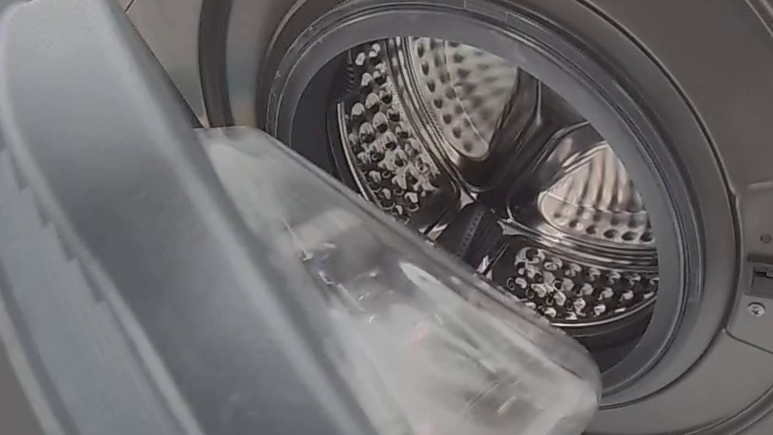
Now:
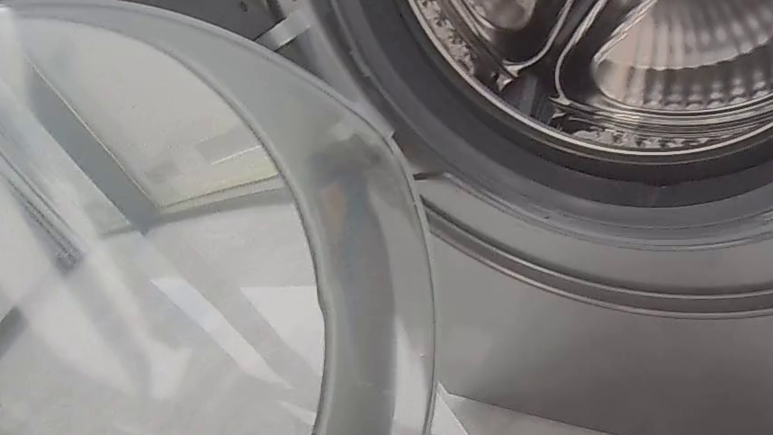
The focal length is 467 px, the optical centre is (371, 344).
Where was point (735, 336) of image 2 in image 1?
out of view
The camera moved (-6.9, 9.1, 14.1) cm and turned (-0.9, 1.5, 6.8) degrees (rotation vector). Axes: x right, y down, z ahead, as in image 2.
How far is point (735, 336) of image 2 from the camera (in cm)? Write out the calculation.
Match in image 1: out of view, so can't triangulate
Depth by eye ≈ 27.8 cm
